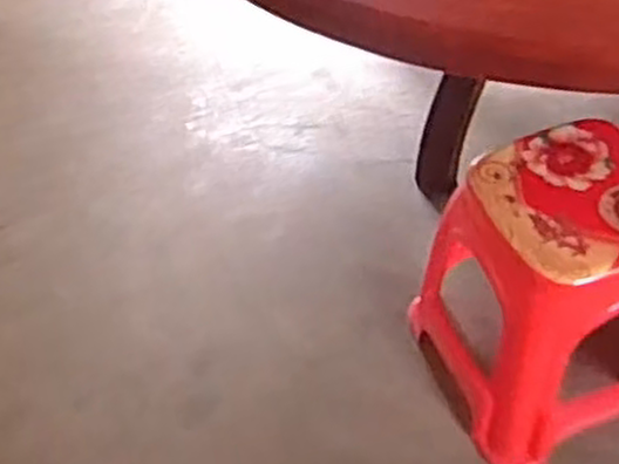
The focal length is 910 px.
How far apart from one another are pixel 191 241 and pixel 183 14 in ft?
2.367

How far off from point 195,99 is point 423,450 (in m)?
1.001

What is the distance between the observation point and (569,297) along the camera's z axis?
130.5cm

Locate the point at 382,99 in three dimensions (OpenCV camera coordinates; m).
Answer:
(0.163, -0.296, 2.009)

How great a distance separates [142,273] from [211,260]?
15.3 centimetres

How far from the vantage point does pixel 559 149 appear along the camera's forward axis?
4.556ft

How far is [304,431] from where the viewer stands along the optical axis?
1.603 m

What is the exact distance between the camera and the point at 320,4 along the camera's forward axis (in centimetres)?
126.6

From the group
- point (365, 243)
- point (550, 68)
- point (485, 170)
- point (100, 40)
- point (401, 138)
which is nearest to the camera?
point (550, 68)

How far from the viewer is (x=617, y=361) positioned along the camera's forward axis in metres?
1.574

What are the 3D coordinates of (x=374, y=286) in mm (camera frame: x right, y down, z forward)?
(122, 102, 1703)

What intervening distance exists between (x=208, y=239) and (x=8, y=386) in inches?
18.55

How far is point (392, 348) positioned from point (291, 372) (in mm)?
188

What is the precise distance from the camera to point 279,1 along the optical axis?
51.35 inches

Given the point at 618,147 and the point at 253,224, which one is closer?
the point at 618,147

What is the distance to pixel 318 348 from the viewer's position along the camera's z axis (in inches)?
65.71

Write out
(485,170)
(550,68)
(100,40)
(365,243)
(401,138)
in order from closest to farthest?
(550,68) → (485,170) → (365,243) → (401,138) → (100,40)

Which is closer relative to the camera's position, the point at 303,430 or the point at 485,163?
the point at 485,163

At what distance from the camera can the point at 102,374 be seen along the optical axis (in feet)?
5.645

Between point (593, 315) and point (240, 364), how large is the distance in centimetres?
64.4

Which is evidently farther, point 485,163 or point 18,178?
point 18,178

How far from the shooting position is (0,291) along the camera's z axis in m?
1.844

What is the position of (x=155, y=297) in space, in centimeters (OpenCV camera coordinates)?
(-30.7, 12.9, 180.1)
